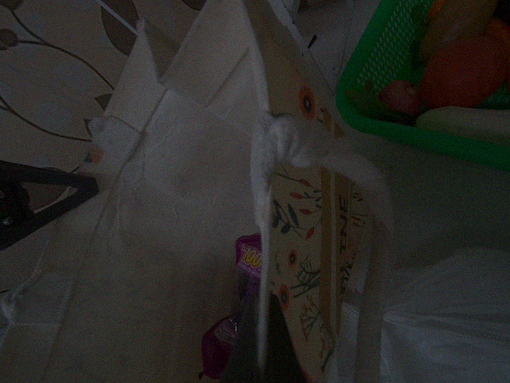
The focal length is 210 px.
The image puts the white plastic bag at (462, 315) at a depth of 18.7 cm.
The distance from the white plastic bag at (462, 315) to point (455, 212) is 10.6 cm.
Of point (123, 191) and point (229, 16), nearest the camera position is point (229, 16).
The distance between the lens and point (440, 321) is 19.8 cm.
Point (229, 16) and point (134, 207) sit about 19.9 cm from each other.
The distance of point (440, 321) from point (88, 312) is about 34.4 cm.
